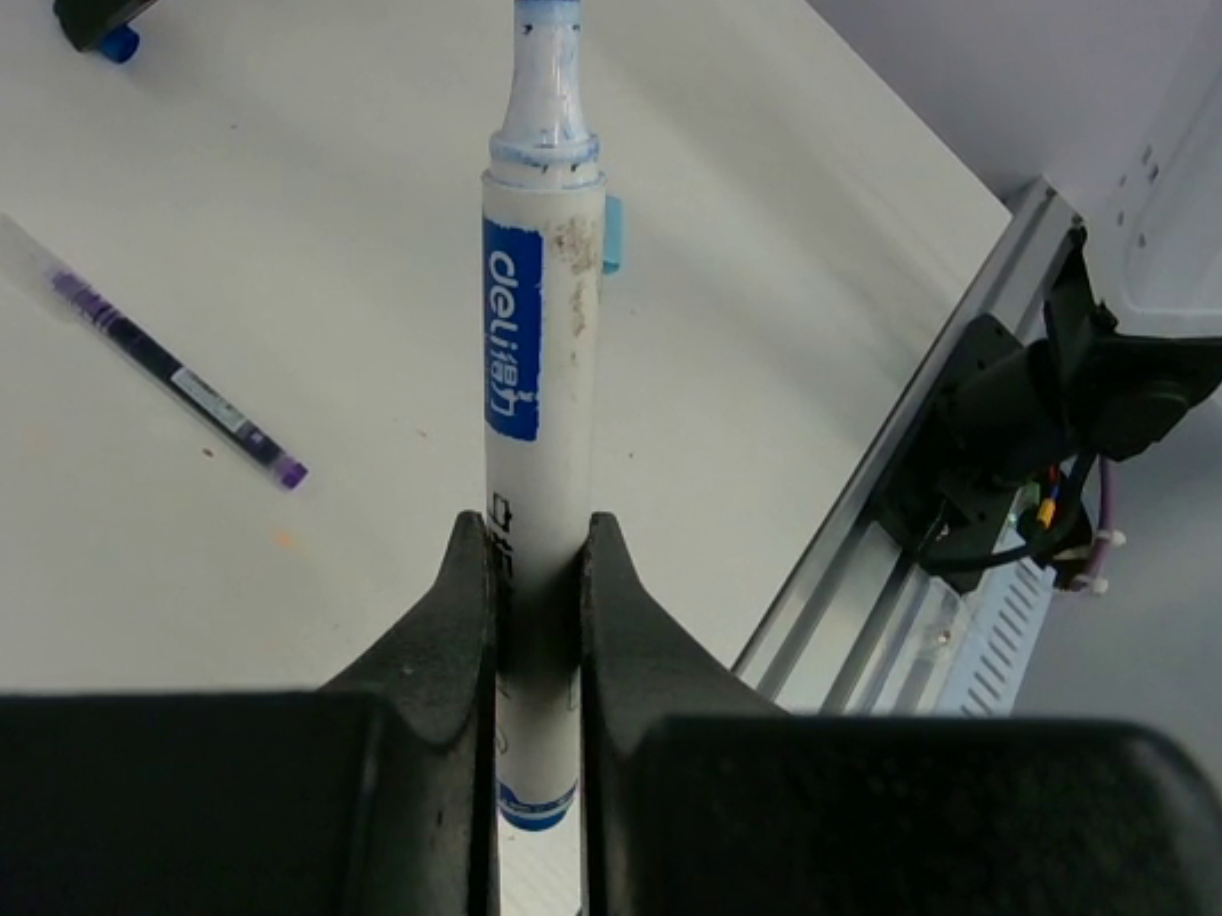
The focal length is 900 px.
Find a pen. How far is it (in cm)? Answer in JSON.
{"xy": [542, 179], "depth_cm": 9.7}
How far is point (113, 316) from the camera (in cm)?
32.2
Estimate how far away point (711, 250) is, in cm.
48.9
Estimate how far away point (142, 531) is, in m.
0.298
